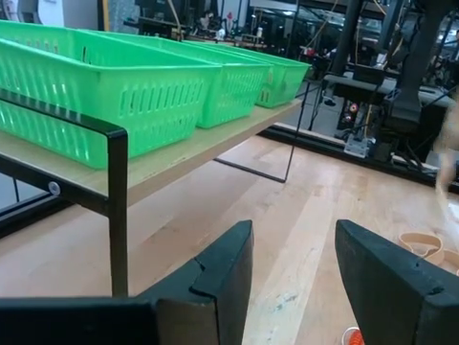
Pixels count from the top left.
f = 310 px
Operator: What's the offset between my fingertips and the basket located at (94, 75), per axis of my own frame?
Robot: left: 8.6 cm, up: 5.1 cm, forward: 4.5 cm
